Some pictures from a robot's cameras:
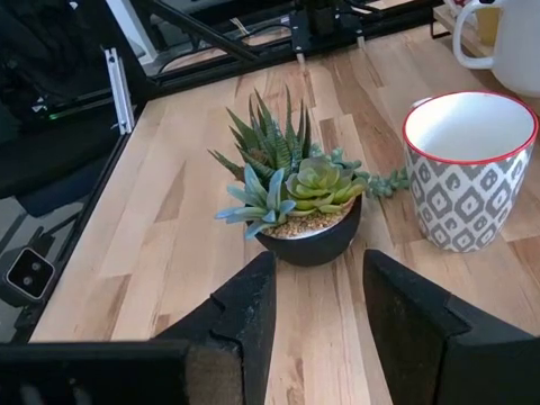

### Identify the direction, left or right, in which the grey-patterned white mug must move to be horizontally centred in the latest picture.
Left.

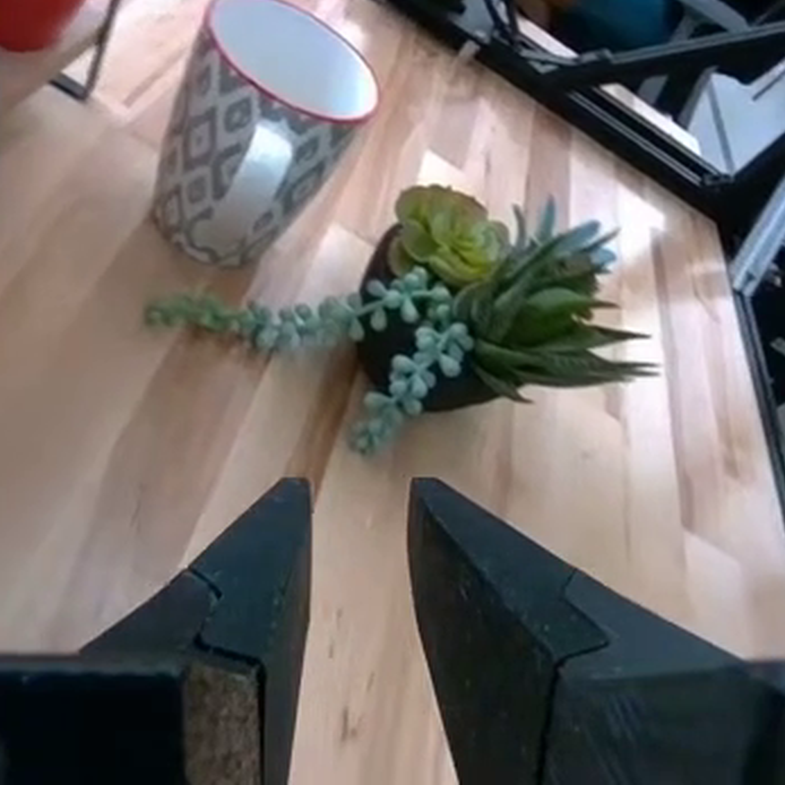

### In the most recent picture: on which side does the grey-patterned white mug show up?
Left.

